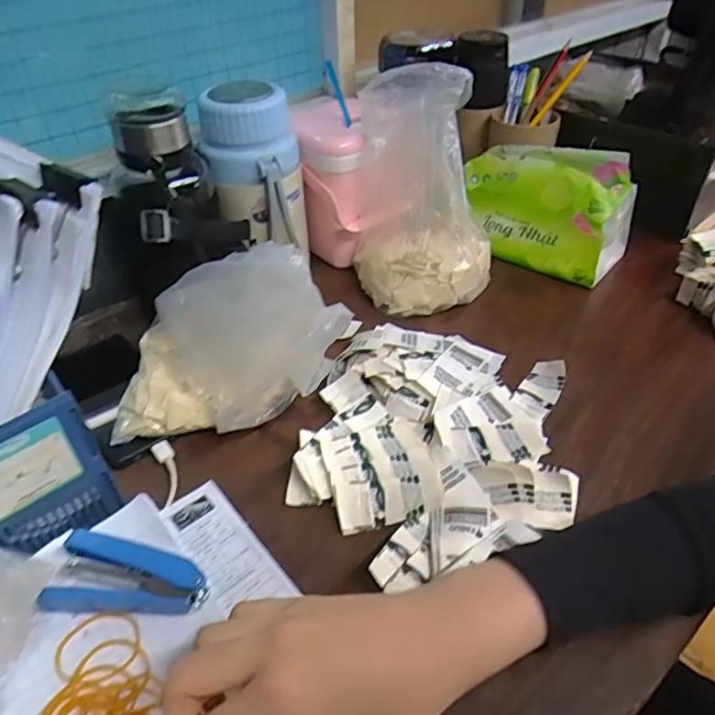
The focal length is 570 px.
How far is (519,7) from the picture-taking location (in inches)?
37.40

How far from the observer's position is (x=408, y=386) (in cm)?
47.9

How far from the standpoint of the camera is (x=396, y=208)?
1.936ft

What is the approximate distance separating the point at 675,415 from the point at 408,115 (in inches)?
14.44

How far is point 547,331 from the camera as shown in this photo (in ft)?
1.83

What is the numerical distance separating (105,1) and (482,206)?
1.368 ft

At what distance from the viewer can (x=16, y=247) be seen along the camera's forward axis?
0.31 meters

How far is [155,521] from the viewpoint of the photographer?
1.215ft

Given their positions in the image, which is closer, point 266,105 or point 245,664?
point 245,664

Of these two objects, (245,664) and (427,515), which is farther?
(427,515)

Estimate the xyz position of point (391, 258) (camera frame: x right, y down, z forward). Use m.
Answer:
(0.036, -0.103, 0.595)

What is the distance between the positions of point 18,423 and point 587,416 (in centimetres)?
41.3

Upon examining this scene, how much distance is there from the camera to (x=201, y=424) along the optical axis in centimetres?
45.4

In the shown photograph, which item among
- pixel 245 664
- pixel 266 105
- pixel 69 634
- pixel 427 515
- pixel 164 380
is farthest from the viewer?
pixel 266 105

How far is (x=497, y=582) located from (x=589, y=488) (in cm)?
17.5

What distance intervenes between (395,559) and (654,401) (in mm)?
276

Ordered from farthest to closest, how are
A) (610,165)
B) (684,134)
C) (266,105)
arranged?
(684,134), (610,165), (266,105)

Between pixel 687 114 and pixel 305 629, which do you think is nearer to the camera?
pixel 305 629

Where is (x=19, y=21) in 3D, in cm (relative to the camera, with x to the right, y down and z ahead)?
(-27.5, -27.3, 46.4)

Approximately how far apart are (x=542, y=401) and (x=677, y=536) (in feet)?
0.66

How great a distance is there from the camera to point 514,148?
63.4 centimetres

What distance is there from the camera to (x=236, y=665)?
0.25m

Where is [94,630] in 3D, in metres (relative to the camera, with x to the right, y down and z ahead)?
(-0.150, 0.156, 0.326)
